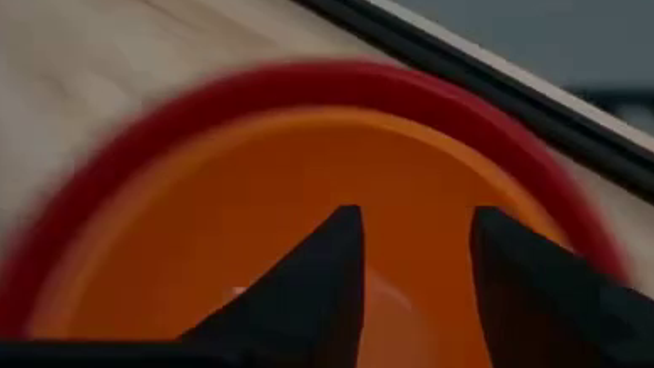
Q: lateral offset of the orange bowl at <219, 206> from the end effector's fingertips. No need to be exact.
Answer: Close to 8cm left.
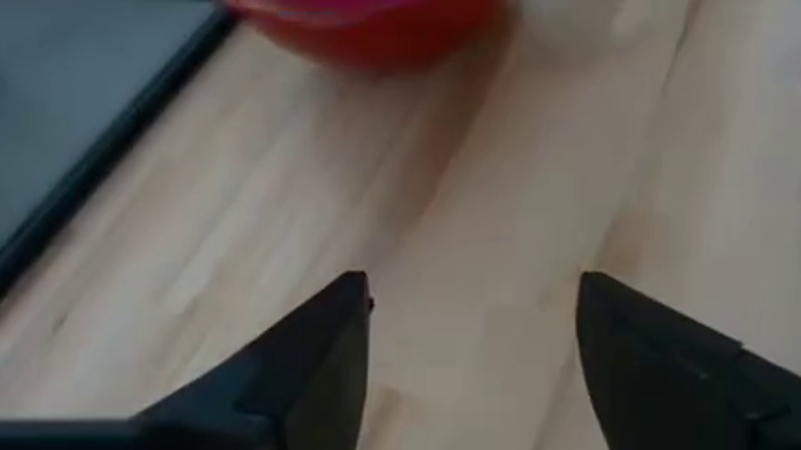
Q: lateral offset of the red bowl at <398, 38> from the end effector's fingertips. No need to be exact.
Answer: Close to 3cm left.
